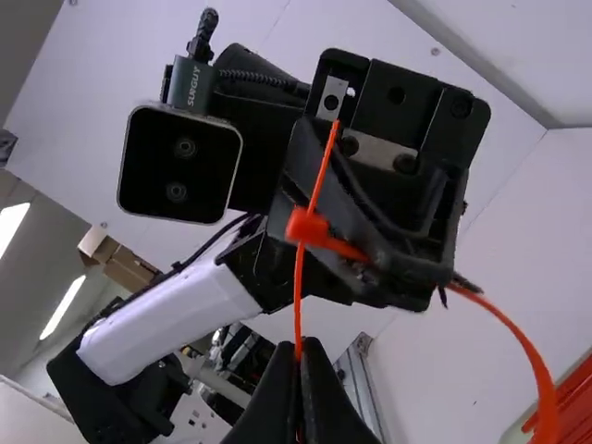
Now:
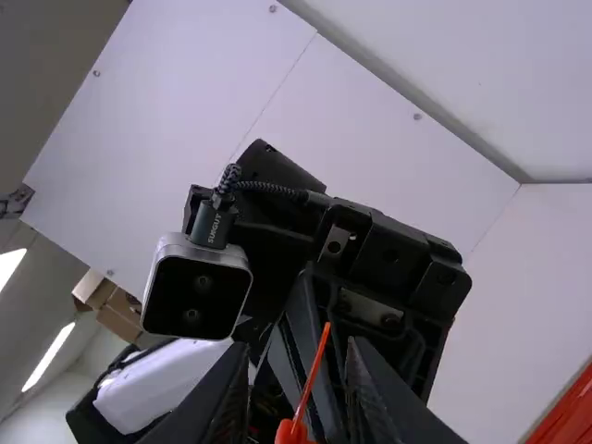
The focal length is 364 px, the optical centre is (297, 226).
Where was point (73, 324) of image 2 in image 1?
[84, 277]
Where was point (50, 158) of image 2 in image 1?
[30, 101]
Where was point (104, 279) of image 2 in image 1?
[107, 236]
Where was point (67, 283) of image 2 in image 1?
[73, 238]
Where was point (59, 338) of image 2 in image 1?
[71, 290]
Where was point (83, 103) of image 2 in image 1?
[61, 37]
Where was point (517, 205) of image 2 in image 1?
[541, 153]
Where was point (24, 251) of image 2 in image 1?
[27, 205]
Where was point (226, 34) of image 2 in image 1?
out of view
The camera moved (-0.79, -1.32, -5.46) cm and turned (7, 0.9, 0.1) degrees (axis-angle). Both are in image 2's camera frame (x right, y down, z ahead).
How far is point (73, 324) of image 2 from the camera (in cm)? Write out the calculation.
Match in image 1: (84, 277)
Lens distortion: small
Corrected for the turn = (84, 277) rotated by (-7, -0.9, -0.1) degrees = (71, 324)
Parallax in x = 71 − 73 = -2 px, too small to triangulate
Depth by eye ≈ 396.2 cm
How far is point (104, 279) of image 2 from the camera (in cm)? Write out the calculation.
Match in image 1: (107, 236)
Lens distortion: small
Corrected for the turn = (107, 236) rotated by (-7, -0.9, -0.1) degrees = (98, 282)
Parallax in x = 98 − 104 = -6 px, too small to triangulate
Depth by eye ≈ 280.4 cm
